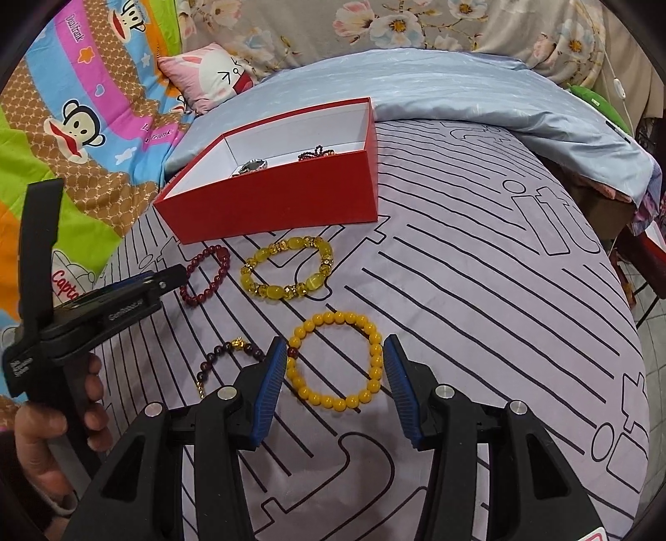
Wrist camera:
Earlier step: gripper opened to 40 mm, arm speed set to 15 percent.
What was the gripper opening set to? 40 mm
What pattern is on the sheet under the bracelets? Black lines and outlined shapes
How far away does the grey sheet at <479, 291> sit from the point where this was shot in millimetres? roughly 152 mm
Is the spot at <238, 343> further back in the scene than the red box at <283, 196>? no
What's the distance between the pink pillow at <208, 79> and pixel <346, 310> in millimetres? roughly 1055 mm
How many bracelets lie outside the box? Four
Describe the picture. A gripper reaches over a bed where beaded bracelets lie in front of an open red and white box, with a hand holding another black device on the left.
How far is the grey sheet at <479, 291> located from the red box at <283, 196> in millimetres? roughly 165 mm
